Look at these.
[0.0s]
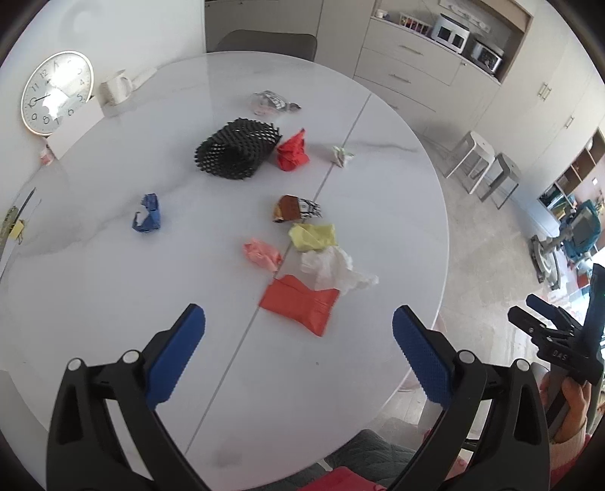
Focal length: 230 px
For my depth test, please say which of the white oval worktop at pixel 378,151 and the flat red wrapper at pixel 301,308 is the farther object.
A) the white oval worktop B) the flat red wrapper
A
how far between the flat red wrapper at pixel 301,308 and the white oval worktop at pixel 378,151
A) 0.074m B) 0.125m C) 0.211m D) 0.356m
D
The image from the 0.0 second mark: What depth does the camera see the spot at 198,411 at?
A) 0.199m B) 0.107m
A
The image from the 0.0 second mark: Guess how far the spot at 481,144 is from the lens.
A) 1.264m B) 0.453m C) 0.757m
A
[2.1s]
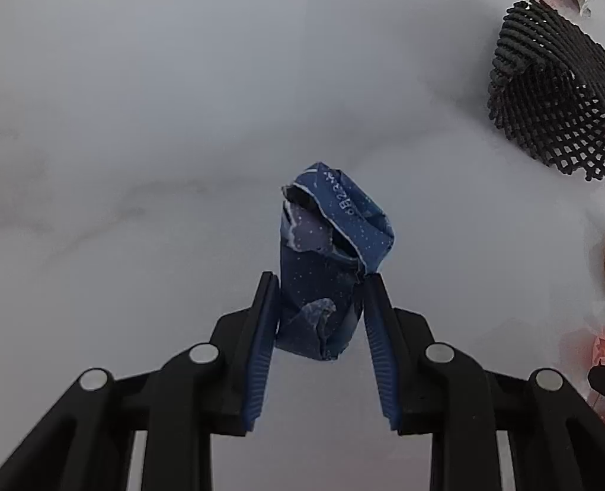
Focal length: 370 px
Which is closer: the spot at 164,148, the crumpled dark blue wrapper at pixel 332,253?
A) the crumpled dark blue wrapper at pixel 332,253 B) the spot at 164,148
A
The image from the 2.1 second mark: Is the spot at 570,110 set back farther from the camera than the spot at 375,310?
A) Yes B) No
A
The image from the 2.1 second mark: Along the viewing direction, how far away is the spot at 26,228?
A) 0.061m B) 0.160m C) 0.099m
B
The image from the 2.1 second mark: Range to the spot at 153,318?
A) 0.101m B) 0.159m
B
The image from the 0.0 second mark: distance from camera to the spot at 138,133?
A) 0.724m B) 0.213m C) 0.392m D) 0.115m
C
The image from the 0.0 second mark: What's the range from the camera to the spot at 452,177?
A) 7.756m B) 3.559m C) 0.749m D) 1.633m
D
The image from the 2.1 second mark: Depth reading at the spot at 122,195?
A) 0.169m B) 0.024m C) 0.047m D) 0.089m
A
